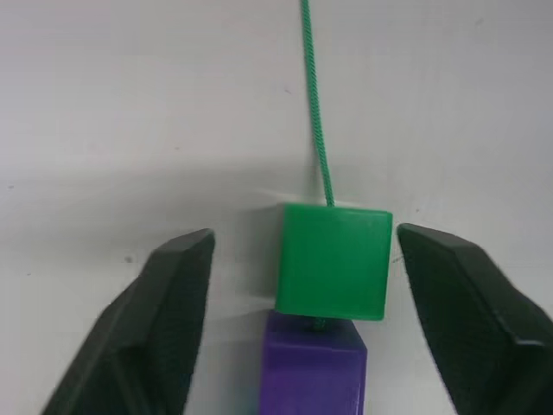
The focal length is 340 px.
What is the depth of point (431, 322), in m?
0.081
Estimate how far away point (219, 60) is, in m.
0.125
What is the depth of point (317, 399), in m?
0.094
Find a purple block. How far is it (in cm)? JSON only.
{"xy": [315, 367], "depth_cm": 9.5}
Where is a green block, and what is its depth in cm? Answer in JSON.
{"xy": [333, 260], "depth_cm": 9.2}
